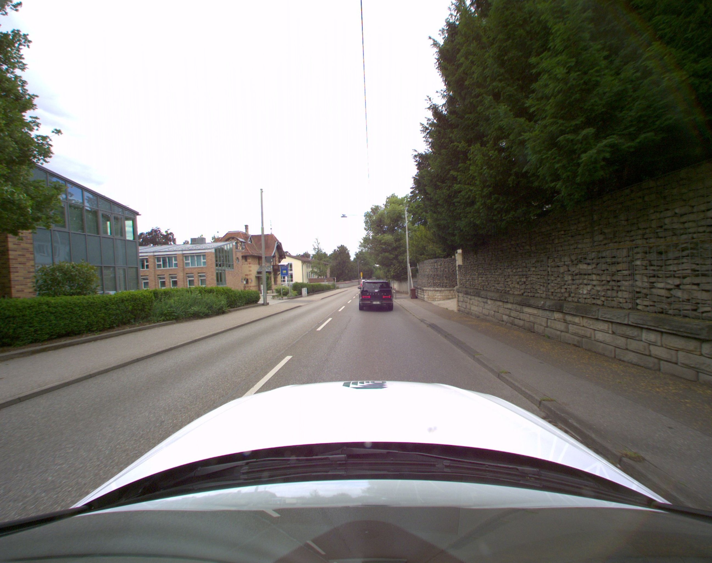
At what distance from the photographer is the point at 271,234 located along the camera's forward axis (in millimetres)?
49105

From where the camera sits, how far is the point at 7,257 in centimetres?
1047

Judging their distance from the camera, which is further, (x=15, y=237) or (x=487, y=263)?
(x=15, y=237)

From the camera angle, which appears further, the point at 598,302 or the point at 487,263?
the point at 487,263

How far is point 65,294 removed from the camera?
9.10 meters

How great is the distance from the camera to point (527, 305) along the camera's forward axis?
22.3 ft

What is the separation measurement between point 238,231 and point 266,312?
113ft

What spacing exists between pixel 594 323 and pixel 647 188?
2284mm

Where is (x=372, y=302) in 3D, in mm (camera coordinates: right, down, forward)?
(627, 1146, 13938)

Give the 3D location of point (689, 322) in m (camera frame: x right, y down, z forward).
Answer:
(4.11, 0.53, 3.33)

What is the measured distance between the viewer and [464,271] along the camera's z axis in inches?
463

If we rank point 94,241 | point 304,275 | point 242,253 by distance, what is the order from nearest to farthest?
point 94,241 < point 242,253 < point 304,275

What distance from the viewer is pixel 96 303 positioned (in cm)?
859

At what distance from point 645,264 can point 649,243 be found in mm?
305

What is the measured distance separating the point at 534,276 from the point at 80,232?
1959cm

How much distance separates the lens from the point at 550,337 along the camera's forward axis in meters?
6.01

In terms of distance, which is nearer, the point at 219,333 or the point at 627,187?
the point at 627,187

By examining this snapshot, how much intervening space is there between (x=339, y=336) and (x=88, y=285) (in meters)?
9.82

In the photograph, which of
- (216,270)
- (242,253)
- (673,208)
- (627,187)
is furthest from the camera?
(242,253)

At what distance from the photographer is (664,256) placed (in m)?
3.76

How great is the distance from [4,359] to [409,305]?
16.0 metres

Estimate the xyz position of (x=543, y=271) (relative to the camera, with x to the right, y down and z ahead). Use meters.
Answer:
(4.39, -0.21, 6.41)

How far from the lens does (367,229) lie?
113ft
